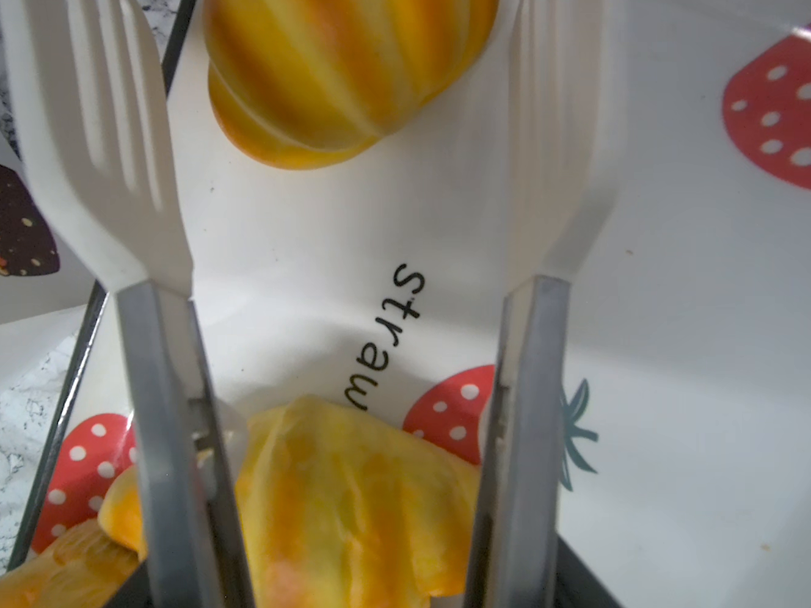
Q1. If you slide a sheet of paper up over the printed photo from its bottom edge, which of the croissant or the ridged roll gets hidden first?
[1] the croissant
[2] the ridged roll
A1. 1

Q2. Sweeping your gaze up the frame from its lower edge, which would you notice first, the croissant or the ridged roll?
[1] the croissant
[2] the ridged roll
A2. 1

